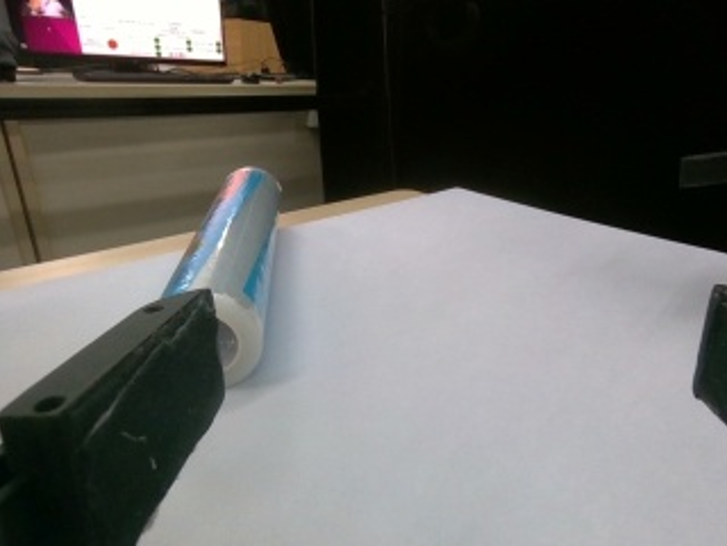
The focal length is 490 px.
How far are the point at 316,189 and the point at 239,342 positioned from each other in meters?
1.754

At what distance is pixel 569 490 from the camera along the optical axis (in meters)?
0.217

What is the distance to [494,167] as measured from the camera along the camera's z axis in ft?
3.387

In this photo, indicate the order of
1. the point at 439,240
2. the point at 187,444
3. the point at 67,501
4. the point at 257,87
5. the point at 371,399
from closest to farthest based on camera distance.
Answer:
the point at 67,501
the point at 187,444
the point at 371,399
the point at 439,240
the point at 257,87

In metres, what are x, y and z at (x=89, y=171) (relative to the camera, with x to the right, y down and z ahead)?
(-0.755, -0.281, 1.440)

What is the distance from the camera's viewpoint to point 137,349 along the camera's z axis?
70 mm

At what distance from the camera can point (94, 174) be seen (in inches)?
57.12

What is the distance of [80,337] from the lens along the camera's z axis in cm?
32.6

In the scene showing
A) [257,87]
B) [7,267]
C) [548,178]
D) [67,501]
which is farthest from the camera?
[257,87]

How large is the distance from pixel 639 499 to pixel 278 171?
5.742ft

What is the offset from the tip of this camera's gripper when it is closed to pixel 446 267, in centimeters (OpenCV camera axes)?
(5.6, -1.3, 33.2)

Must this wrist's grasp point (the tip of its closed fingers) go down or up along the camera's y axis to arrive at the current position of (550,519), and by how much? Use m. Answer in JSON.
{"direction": "down", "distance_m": 0.097}

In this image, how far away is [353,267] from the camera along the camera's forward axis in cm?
43.9

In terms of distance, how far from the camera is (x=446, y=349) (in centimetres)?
32.2

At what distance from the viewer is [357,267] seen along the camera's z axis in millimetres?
439

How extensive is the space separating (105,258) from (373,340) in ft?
1.036

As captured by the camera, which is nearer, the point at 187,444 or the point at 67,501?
the point at 67,501

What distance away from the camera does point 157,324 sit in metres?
0.077

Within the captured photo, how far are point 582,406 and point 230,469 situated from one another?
0.622 feet

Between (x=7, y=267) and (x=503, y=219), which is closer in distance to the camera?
(x=503, y=219)

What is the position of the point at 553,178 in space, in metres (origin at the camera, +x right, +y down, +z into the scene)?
(0.367, -0.182, 0.921)

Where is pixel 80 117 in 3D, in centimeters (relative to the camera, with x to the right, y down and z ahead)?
(-73.0, -40.5, 134.8)

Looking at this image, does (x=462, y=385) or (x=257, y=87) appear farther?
(x=257, y=87)

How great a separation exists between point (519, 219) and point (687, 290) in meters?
0.212

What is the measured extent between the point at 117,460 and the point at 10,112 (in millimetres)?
1499

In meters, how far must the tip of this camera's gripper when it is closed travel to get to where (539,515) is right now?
0.145

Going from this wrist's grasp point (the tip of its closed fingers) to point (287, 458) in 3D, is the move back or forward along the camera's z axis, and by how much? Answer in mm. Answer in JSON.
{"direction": "forward", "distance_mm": 123}
